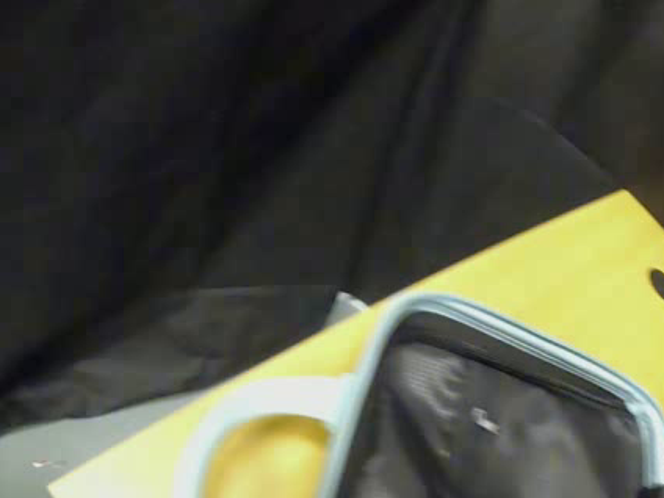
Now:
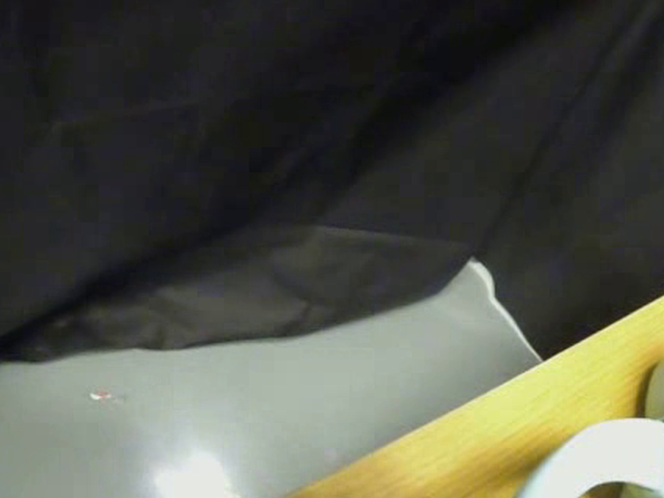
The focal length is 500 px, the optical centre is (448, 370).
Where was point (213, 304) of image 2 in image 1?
[122, 369]
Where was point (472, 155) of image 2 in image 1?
[310, 207]
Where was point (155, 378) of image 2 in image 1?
[87, 442]
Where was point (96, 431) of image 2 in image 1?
[43, 495]
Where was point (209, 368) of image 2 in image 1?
[131, 428]
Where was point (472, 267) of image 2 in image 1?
[348, 304]
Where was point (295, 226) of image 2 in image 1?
[173, 292]
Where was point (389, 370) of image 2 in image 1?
hidden
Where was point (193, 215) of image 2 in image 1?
[88, 294]
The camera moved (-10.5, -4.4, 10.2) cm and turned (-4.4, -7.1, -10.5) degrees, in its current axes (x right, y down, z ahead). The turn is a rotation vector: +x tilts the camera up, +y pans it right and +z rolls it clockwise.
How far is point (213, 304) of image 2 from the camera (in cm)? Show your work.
Same point in image 1: (122, 369)
Lens distortion: too large to triangulate
Depth ~ 74.2 cm
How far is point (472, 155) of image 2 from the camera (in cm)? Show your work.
Same point in image 1: (310, 207)
Lens distortion: too large to triangulate
Depth ~ 66.9 cm
